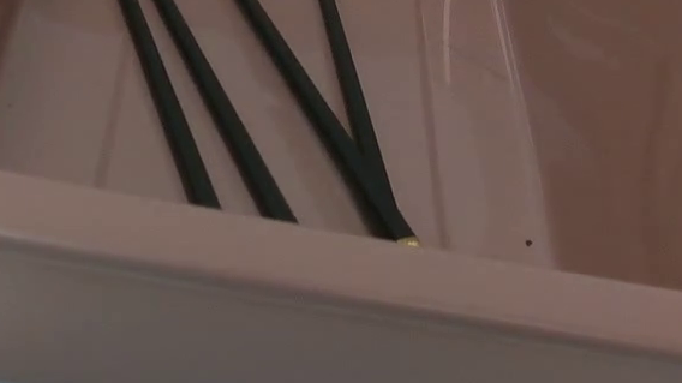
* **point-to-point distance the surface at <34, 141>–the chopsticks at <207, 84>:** 2.2 inches
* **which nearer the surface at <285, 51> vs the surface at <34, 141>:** the surface at <34, 141>
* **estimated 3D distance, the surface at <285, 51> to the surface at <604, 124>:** 3.9 inches
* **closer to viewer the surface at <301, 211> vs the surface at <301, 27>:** the surface at <301, 211>
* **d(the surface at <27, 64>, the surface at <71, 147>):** 1.4 inches
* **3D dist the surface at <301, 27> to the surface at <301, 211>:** 3.3 inches
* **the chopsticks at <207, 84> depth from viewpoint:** 12.7 inches
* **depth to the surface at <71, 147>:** 11.6 inches
